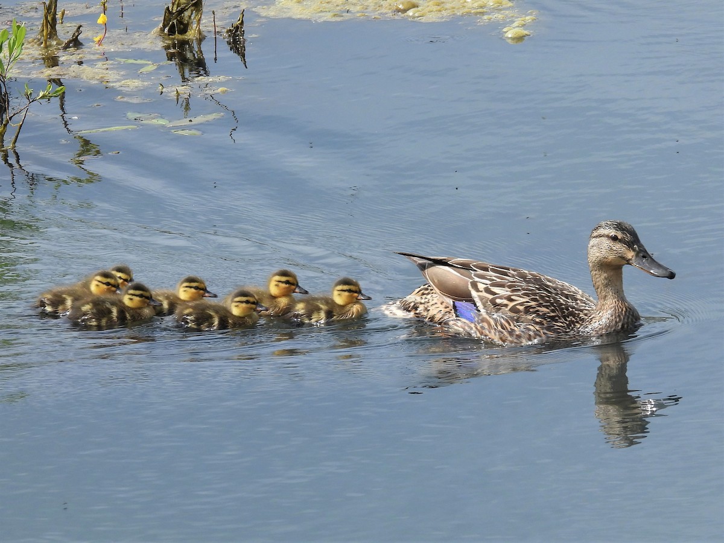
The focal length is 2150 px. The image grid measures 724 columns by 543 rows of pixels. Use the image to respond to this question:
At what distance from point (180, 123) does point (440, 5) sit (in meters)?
5.01

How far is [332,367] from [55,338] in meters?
1.81

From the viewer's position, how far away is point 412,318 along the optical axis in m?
12.9

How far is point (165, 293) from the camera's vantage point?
42.4ft

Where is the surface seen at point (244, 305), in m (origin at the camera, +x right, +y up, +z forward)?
(-0.68, -0.20, 12.44)

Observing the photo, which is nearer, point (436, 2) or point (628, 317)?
point (628, 317)

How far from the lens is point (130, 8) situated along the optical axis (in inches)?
932

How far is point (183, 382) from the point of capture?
10719 mm

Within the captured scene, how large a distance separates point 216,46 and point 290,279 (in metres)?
9.05

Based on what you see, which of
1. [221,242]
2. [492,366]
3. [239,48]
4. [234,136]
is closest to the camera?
[492,366]

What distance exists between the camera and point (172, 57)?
20984mm

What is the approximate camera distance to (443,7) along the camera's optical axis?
862 inches

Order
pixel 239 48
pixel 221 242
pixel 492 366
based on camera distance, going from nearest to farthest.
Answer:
pixel 492 366 < pixel 221 242 < pixel 239 48

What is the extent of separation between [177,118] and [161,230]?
144 inches

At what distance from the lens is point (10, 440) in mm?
9422

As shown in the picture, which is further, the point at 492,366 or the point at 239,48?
the point at 239,48

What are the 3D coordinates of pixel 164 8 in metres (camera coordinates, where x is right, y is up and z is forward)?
(-2.17, 2.89, 23.61)

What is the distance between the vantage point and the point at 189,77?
65.1 ft

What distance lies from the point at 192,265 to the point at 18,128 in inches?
161

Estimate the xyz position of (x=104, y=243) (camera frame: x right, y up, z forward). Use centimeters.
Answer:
(-170, 19, 1423)

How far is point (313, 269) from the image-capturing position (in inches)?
546

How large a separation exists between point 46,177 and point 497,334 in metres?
5.12
